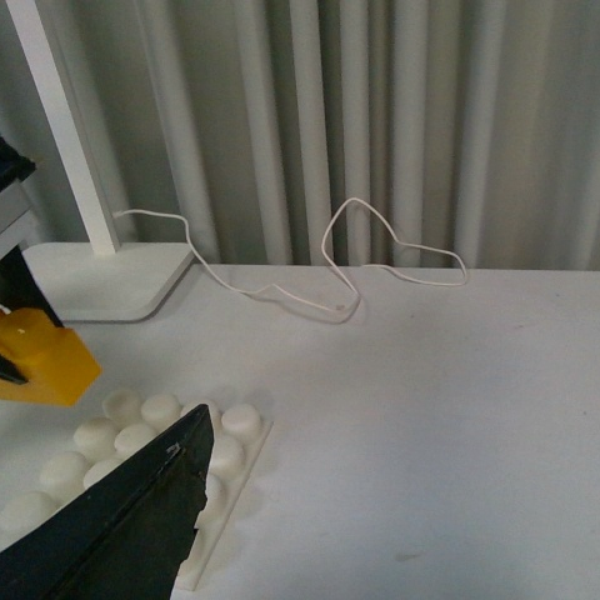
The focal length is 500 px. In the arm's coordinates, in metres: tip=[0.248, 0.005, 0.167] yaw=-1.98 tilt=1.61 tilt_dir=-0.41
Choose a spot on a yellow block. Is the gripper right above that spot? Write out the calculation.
Yellow block: pixel (49, 355)
Going straight down, the gripper lands: below the picture
Gap right in the picture ~ -0.188 m
Gap up in the picture ~ 0.151 m
Picture right, in the arm's axes = (cos(yaw), sin(yaw)) = (cos(-1.98), sin(-1.98)) = (-0.398, -0.917)
Picture up, in the arm's axes = (-sin(yaw), cos(yaw)) = (0.917, -0.398)
Move = gap right * picture right + gap up * picture up = -0.188 * (-0.398, -0.917) + 0.151 * (0.917, -0.398) = (0.213, 0.112) m
Goal = tip + move = (0.248, 0.005) + (0.213, 0.112) = (0.461, 0.117) m
Distance to move = sqrt(0.213**2 + 0.112**2) = 0.241 m
Lined up (within 0.02 m)? 0.241 >= 0.02, so no
